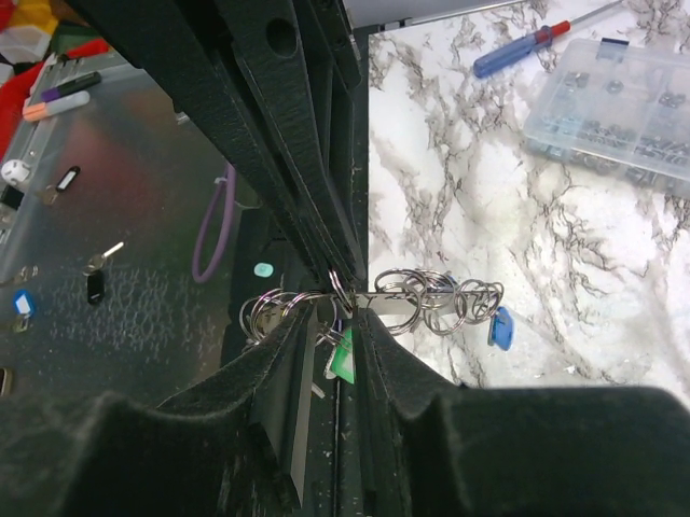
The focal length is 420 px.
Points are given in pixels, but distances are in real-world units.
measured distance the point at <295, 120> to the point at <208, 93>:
2.5 cm
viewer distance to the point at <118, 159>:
62.3 cm
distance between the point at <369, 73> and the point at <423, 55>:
7.5 cm
